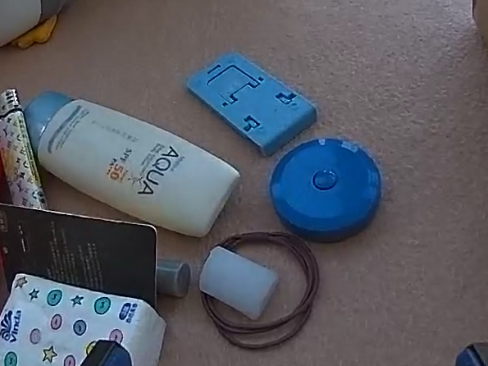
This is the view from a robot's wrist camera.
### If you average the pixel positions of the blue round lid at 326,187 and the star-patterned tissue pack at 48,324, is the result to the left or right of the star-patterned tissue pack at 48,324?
Right.

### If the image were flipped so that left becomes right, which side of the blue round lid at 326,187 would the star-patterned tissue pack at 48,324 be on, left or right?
Right.

